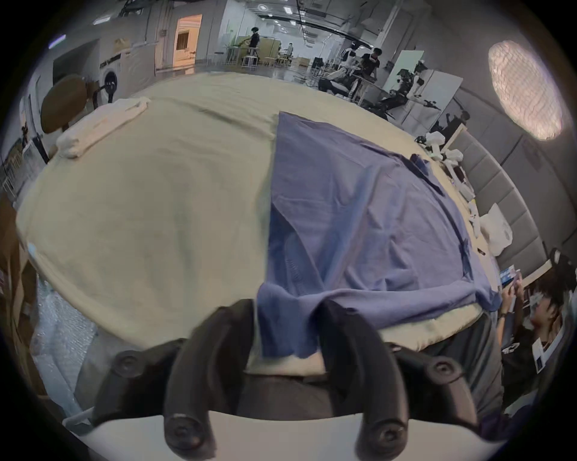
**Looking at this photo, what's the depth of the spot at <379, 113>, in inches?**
76.2 inches

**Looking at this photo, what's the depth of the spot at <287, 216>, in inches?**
7.2 inches

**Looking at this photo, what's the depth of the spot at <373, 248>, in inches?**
7.4 inches

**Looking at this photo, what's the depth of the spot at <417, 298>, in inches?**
5.9 inches

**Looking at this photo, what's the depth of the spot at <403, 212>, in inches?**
10.2 inches

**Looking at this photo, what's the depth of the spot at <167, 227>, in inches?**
5.5 inches

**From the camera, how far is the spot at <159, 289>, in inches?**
4.3 inches

